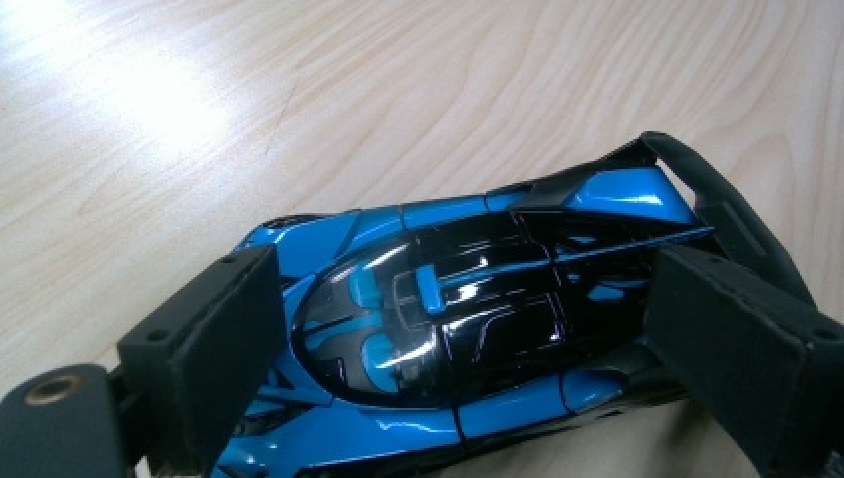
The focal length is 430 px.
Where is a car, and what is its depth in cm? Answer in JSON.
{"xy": [464, 349], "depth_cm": 9.0}
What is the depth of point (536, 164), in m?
0.16
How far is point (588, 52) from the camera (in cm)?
20.3
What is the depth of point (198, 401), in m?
0.06
